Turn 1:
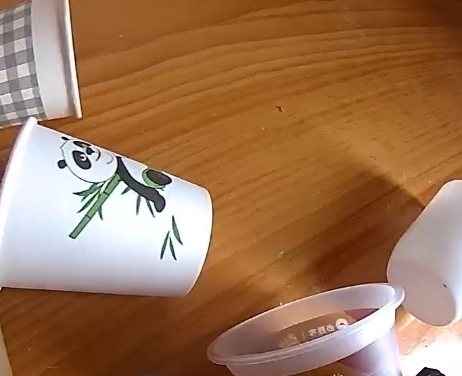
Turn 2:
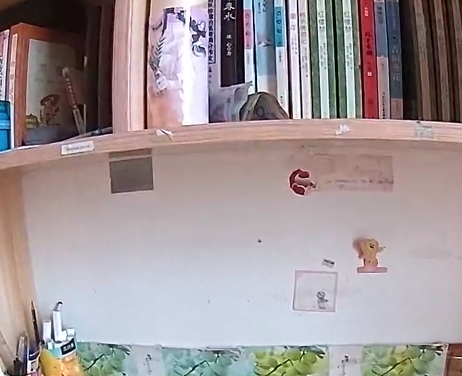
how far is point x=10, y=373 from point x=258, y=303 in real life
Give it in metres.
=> 0.469 metres
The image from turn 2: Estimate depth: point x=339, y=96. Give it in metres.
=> 0.483 metres
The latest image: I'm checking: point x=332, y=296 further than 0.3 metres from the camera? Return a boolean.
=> True
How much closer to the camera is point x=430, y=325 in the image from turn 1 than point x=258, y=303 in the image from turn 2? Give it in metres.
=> 0.426 metres
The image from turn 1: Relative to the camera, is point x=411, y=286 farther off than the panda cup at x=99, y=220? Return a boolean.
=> True
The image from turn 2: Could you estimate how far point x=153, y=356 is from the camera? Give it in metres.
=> 0.721 metres
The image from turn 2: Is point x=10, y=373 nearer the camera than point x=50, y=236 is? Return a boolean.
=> True
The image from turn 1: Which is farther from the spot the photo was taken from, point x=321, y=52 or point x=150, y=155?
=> Point x=321, y=52
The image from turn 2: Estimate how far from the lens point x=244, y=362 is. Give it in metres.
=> 0.688 metres
